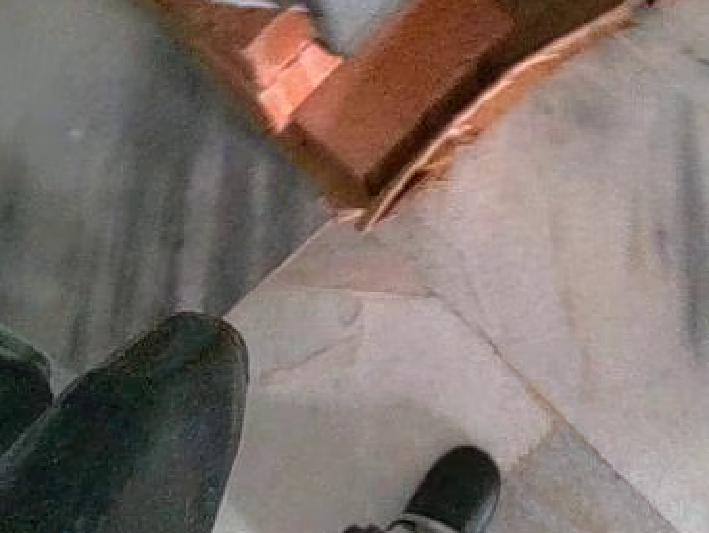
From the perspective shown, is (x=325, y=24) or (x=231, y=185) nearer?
(x=325, y=24)

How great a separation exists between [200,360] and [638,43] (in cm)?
75.6

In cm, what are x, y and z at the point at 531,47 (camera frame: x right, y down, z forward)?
(16.7, -20.6, 73.0)

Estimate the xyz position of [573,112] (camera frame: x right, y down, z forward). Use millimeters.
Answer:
(211, -148, 739)

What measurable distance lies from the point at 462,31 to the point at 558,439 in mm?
373

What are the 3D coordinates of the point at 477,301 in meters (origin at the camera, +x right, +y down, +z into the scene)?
(0.114, 0.032, 0.710)

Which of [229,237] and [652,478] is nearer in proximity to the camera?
[652,478]

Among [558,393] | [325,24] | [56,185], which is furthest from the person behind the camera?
[56,185]

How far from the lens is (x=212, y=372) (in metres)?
0.09

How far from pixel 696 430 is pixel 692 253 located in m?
0.16

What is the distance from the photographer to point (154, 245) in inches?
30.51

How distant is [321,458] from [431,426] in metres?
0.10

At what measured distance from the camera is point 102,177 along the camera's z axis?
802 mm

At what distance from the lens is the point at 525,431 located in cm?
67.4

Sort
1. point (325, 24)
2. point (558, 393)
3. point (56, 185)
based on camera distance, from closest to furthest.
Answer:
point (325, 24), point (558, 393), point (56, 185)

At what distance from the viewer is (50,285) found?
0.78m

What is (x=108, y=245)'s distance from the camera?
0.78 m

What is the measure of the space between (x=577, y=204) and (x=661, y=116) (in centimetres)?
12.1

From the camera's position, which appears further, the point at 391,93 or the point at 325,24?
the point at 391,93

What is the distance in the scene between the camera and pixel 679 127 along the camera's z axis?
0.72m

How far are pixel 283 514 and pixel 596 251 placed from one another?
372 millimetres

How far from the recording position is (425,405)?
0.69 meters

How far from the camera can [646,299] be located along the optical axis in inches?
27.07
